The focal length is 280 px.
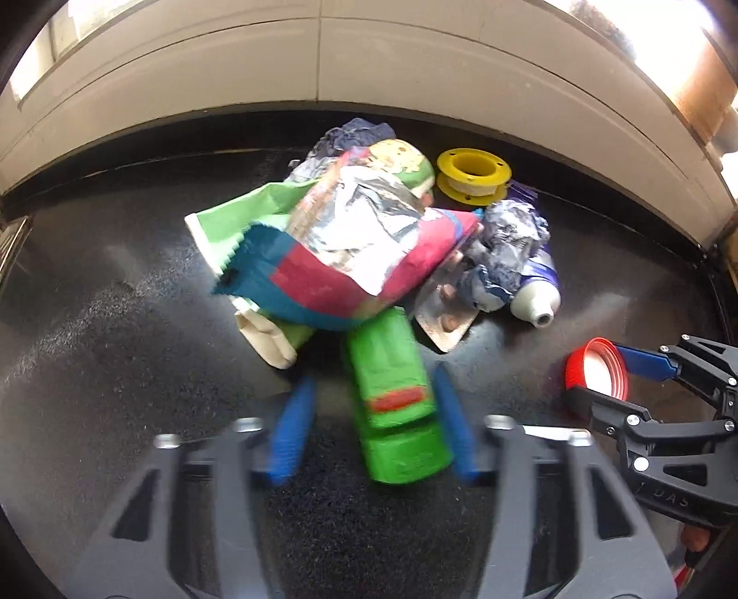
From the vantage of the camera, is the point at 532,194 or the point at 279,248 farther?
the point at 532,194

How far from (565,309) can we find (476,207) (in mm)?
100

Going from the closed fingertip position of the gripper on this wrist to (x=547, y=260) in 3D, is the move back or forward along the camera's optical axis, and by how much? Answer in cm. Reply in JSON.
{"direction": "forward", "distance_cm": 3.2}

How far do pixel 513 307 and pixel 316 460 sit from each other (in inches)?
5.08

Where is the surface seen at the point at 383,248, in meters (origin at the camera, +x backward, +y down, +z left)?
(-0.099, -0.018, -0.004)

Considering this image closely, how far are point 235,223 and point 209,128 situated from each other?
6.58 inches

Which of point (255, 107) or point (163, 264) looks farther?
point (255, 107)

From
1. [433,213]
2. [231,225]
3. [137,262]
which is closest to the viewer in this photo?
[231,225]

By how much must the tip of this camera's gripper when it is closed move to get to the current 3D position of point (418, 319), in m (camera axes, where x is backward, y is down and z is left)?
(-0.010, -0.025, -0.024)

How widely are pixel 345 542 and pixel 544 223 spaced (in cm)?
18.5

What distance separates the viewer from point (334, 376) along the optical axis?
0.428 ft

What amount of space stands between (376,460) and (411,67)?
0.245 metres

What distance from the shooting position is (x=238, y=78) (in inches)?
6.18

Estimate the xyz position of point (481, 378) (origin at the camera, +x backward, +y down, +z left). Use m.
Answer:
(-0.137, 0.042, -0.058)

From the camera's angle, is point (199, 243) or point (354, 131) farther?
point (354, 131)

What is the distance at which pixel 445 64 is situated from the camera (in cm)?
15.0

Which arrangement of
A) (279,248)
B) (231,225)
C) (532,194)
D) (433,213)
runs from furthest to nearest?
(532,194), (433,213), (231,225), (279,248)

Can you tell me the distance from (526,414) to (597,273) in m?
0.152

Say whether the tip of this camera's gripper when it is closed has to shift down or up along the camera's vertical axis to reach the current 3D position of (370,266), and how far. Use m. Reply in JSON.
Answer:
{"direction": "up", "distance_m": 0.046}

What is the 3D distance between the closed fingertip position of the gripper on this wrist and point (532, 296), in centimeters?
9.5

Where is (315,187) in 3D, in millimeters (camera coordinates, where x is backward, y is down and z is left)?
(-98, -41, 20)

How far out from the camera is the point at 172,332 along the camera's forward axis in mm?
129

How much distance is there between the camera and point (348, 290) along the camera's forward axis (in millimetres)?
85

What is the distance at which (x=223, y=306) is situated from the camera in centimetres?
14.0

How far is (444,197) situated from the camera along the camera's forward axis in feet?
0.645

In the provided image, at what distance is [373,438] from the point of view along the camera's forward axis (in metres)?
0.109

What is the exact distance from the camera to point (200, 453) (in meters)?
0.065
